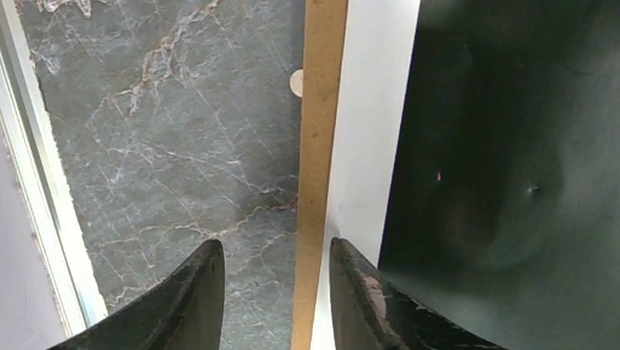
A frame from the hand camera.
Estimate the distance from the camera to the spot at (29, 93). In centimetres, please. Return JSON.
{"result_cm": 17.6}

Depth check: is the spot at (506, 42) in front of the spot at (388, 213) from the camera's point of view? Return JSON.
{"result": true}

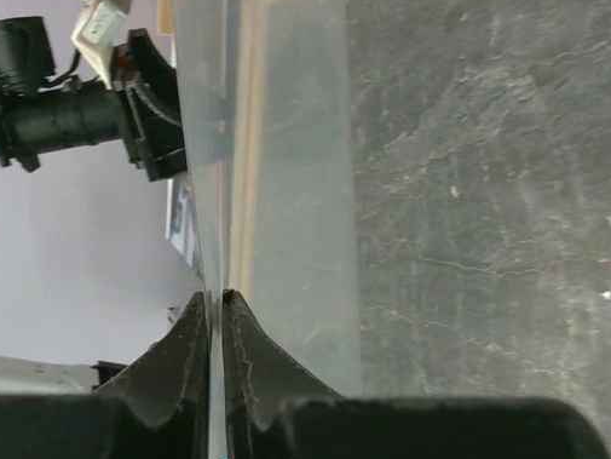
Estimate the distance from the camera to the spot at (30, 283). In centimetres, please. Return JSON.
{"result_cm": 81.3}

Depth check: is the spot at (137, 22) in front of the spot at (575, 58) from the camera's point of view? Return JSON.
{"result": false}

